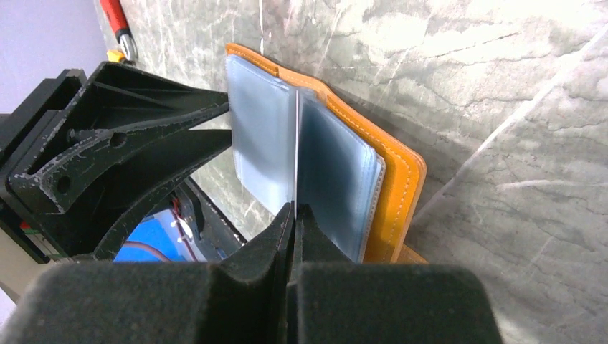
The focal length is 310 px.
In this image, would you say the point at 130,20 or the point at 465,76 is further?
the point at 130,20

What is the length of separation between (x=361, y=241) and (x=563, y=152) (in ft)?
0.238

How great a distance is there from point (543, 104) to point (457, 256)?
0.210 feet

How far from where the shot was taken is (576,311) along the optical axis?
3.70 inches

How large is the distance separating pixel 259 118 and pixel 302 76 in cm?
4.0

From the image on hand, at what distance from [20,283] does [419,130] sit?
0.653 ft

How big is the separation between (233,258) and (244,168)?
0.458 feet

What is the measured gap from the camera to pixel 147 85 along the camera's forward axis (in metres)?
0.197

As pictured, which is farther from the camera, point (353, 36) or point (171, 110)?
point (171, 110)

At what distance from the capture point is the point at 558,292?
0.315 ft

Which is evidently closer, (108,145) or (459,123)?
(459,123)

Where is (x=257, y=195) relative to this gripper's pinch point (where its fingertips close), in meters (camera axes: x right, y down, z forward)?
(-0.030, -0.002, 0.064)

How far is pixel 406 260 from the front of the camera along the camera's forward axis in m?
0.140

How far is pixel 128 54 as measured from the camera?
1.276ft

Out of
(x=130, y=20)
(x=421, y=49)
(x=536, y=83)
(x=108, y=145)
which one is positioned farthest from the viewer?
(x=130, y=20)

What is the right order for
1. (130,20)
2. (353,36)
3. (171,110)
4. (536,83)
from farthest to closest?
(130,20)
(171,110)
(353,36)
(536,83)

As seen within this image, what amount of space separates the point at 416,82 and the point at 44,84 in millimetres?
194

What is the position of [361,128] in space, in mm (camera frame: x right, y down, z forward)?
(20, -16, 120)

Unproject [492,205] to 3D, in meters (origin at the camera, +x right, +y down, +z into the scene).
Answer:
(0.061, 0.012, 0.103)

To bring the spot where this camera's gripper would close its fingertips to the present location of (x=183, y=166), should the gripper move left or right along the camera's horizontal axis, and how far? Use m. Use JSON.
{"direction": "left", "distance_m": 0.077}

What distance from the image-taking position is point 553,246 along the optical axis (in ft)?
0.305

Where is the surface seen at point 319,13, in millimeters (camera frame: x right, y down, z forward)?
(4, -68, 135)

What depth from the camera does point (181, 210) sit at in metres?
0.432

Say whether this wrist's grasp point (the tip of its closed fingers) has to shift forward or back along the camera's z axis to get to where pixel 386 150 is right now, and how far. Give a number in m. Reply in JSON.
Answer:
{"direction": "back", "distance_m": 0.042}

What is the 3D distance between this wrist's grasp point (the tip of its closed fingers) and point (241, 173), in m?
0.088

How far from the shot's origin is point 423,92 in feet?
0.359

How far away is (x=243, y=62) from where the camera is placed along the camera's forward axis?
0.573ft
